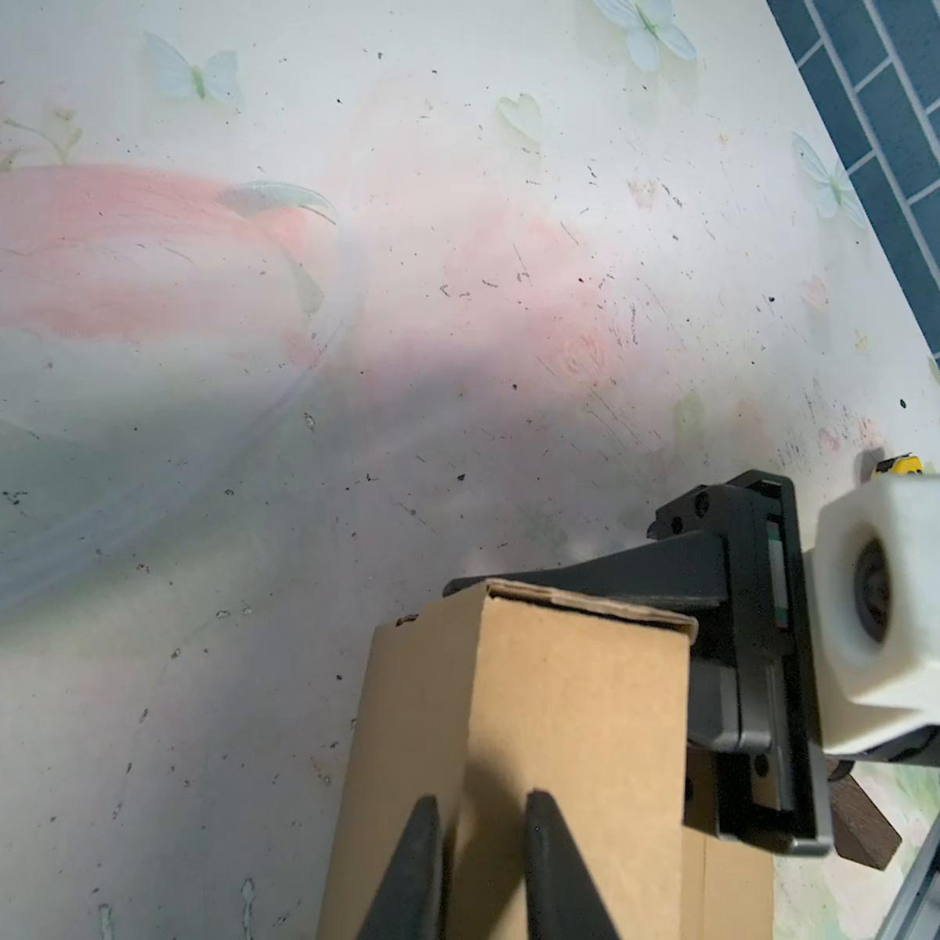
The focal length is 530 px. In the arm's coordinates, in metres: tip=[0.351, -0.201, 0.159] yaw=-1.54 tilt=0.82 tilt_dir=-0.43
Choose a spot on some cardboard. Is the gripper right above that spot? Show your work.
Cardboard: pixel (562, 733)
Going straight down, the gripper lands at: (473, 819)
Gap right in the picture: about 0.019 m
Gap up in the picture: about 0.012 m
Picture right, in the arm's axes = (cos(yaw), sin(yaw)) = (cos(-1.54), sin(-1.54)) = (0.031, -1.000)
Picture up, in the arm's axes = (-sin(yaw), cos(yaw)) = (1.000, 0.031)
Move = gap right * picture right + gap up * picture up = 0.019 * (0.031, -1.000) + 0.012 * (1.000, 0.031) = (0.013, -0.019) m
New position = tip + move = (0.351, -0.201) + (0.013, -0.019) = (0.364, -0.220) m
Length of the move = sqrt(0.013^2 + (-0.019)^2) = 0.023 m
Lined up (within 0.02 m)? 0.023 >= 0.02, so no
